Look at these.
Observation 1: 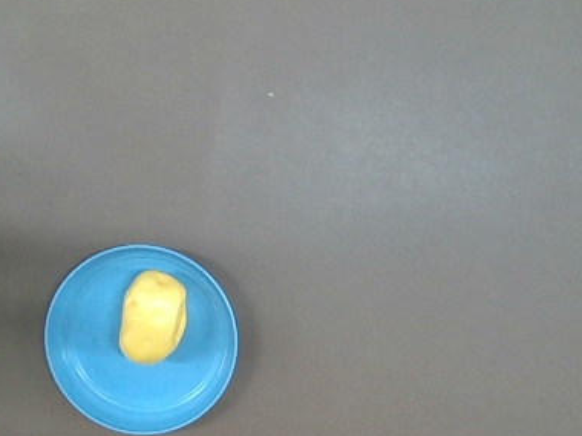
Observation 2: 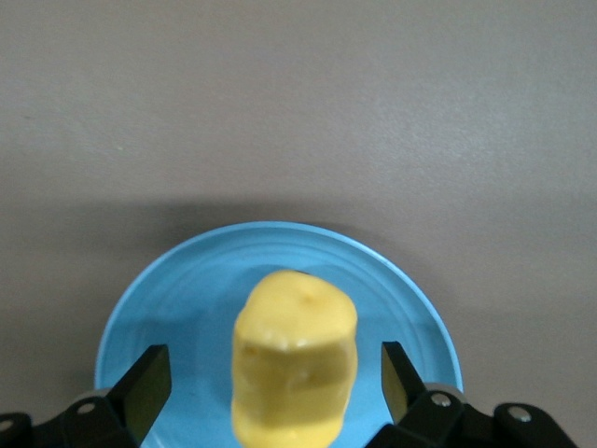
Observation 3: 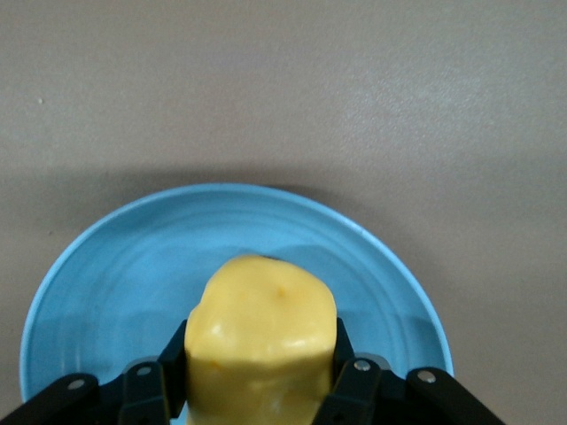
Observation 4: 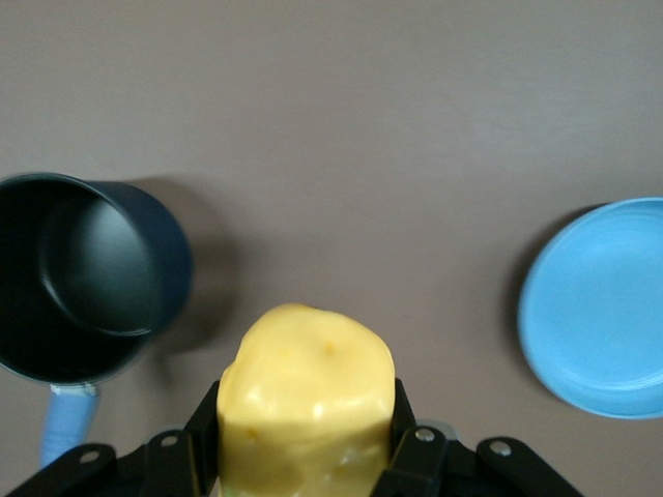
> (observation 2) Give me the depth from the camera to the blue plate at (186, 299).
The distance between the camera and the blue plate at (186, 299) comes out to 202 mm.
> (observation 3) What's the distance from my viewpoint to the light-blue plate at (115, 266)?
The light-blue plate at (115, 266) appears at a camera distance of 159 mm.
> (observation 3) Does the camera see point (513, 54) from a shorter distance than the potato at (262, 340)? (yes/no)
No.
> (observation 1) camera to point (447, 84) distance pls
The distance between the camera and point (447, 84) comes out to 607 mm.
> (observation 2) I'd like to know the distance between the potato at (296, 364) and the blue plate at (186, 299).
From the potato at (296, 364) to the blue plate at (186, 299) it is 81 mm.
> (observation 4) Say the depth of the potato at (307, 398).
The distance between the camera and the potato at (307, 398) comes out to 118 mm.
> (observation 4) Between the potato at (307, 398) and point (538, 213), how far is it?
The Euclidean distance from point (538, 213) to the potato at (307, 398) measures 314 mm.
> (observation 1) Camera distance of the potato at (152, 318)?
The z-distance from the camera to the potato at (152, 318) is 555 mm.
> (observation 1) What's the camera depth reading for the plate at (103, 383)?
The camera is separated from the plate at (103, 383) by 607 mm.
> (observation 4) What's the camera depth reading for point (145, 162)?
The z-distance from the camera to point (145, 162) is 370 mm.
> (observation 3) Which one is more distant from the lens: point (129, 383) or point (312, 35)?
Checking point (129, 383) against point (312, 35), the farther from the camera turns out to be point (312, 35).
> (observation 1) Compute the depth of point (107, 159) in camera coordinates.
The camera is separated from point (107, 159) by 605 mm.
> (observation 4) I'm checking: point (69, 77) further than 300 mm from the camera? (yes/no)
Yes.
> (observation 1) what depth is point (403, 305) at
Looking through the camera, point (403, 305) is about 617 mm away.
